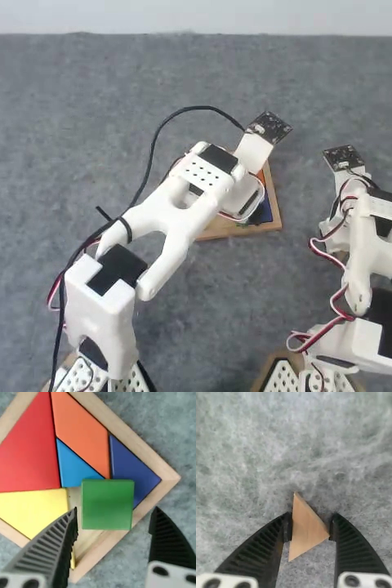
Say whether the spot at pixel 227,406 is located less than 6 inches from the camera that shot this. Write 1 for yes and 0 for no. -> 1
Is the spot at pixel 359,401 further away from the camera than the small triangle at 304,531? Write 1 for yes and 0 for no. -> 0
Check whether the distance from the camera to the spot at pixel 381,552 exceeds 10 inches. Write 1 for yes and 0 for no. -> 0
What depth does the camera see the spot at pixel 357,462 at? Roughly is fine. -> 4 inches
